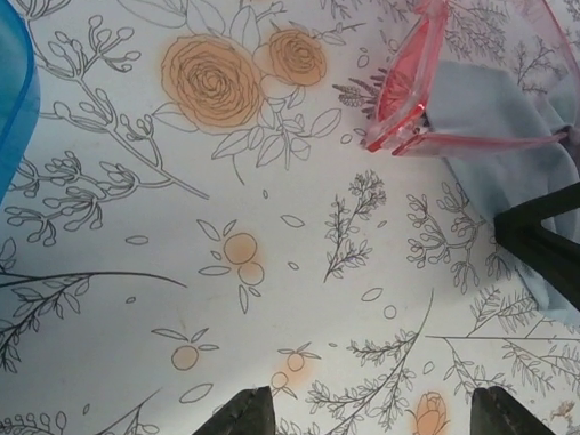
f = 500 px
Question: How much distance separates the camera from pixel column 480, row 27?
Answer: From the viewpoint of this photo, pixel column 480, row 27 is 27.5cm away.

Question: Pixel column 77, row 155 and pixel column 267, row 74: which one is nearer to the camera?
Answer: Of pixel column 77, row 155 and pixel column 267, row 74, the one in front from the camera's view is pixel column 77, row 155.

Question: I need to know: is pixel column 196, row 420 nearer the camera than pixel column 558, row 138 is?
Answer: yes

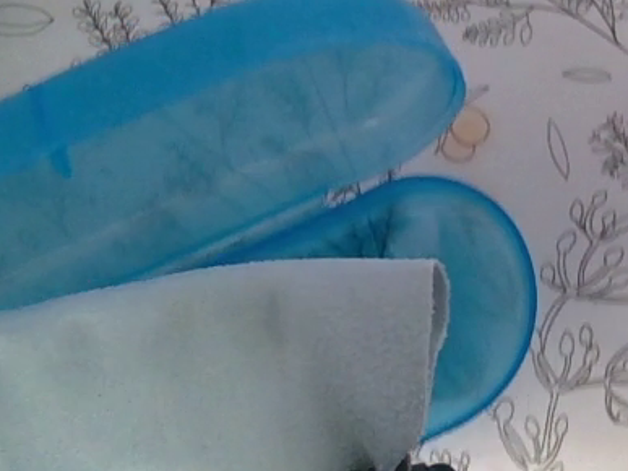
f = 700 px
Question: How much distance separates the camera from pixel column 542, row 460?
Answer: From the viewpoint of this photo, pixel column 542, row 460 is 15.7cm away.

Question: Pixel column 86, row 449 and pixel column 297, row 184: which one is nearer to the camera?
Answer: Of pixel column 86, row 449 and pixel column 297, row 184, the one in front from the camera's view is pixel column 86, row 449.

Question: I need to know: is pixel column 484, row 309 nearer the camera than pixel column 210, row 358 is?
Answer: no

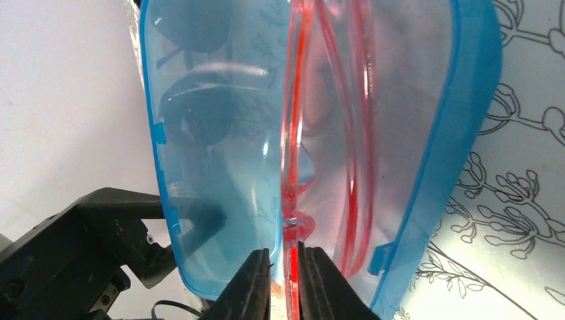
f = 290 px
Question: How much distance separates the camera from pixel column 110, row 209?
Answer: From the viewpoint of this photo, pixel column 110, row 209 is 15.4cm away.

Question: Pixel column 112, row 141 and pixel column 297, row 219: which one is nearer to the camera?
Answer: Of pixel column 112, row 141 and pixel column 297, row 219, the one in front from the camera's view is pixel column 297, row 219.

Question: I need to know: is pixel column 260, row 295 nearer the camera than pixel column 355, row 76 is?
Answer: yes

